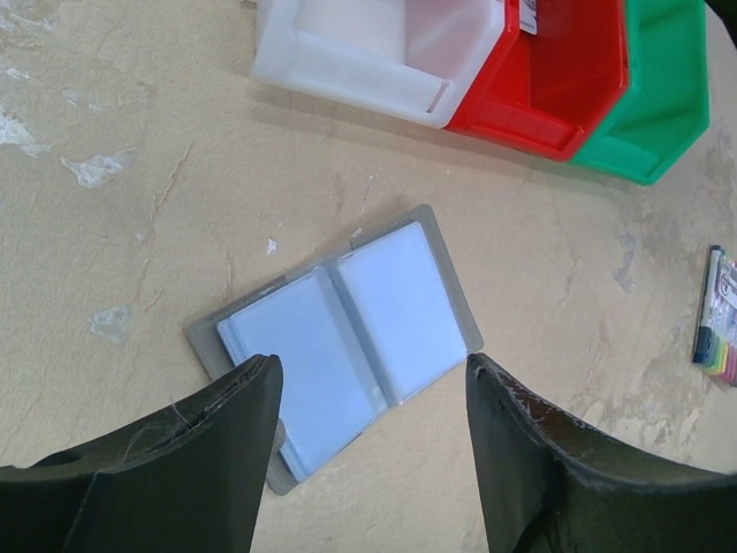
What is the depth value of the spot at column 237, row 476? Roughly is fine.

about 107mm

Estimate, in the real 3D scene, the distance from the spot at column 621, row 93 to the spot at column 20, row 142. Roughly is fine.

about 345mm

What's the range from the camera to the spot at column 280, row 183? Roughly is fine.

about 275mm

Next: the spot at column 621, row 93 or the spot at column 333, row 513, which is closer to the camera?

the spot at column 333, row 513

